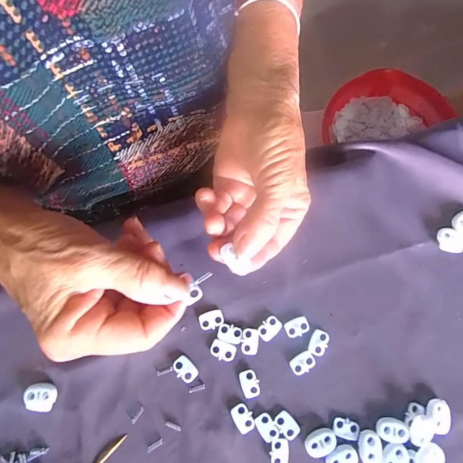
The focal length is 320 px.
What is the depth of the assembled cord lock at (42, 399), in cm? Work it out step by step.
Opposite edges: (23, 396), (57, 396)
Real span ≈ 2.5 cm
Apparent span = 57 - 23 = 34 px
Distance = focal length · real span / apparent span = 320 · 2.5 / 34 = 23.5 cm
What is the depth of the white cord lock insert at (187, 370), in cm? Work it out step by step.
Opposite edges: (175, 359), (194, 380)
Real span ≈ 2.0 cm
Apparent span = √((194 - 175)² + (380 - 359)²) = 28 px
Distance = focal length · real span / apparent span = 320 · 2.0 / 28 = 22.9 cm
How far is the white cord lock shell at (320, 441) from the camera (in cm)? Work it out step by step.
Opposite edges: (304, 442), (337, 442)
Real span ≈ 2.3 cm
Apparent span = 337 - 304 = 33 px
Distance = focal length · real span / apparent span = 320 · 2.3 / 33 = 22.3 cm
